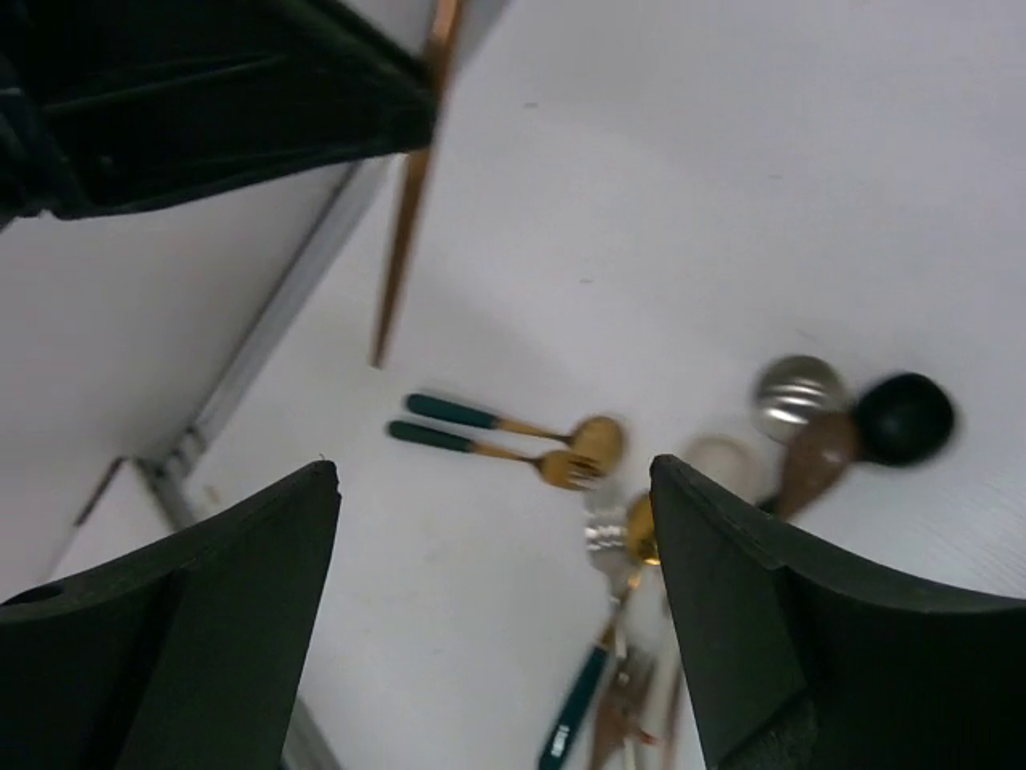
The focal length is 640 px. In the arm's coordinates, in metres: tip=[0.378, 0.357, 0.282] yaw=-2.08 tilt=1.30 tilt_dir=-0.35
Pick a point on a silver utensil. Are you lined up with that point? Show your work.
Silver utensil: pixel (795, 389)
Spot straight below the gripper: (726, 569)
Gap right in the picture ~ 0.053 m
Gap up in the picture ~ 0.087 m
Picture right, in the arm's axes = (cos(yaw), sin(yaw)) = (cos(-2.08), sin(-2.08)) = (-0.487, -0.873)
Picture up, in the arm's axes = (-sin(yaw), cos(yaw)) = (0.873, -0.487)
Move = gap right * picture right + gap up * picture up = 0.053 * (-0.487, -0.873) + 0.087 * (0.873, -0.487) = (0.050, -0.089) m
New position = tip + move = (0.378, 0.357) + (0.050, -0.089) = (0.428, 0.268) m
Distance to move = sqrt(0.050**2 + (-0.089)**2) = 0.102 m
Lined up (within 0.02 m)? 0.102 >= 0.02, so no
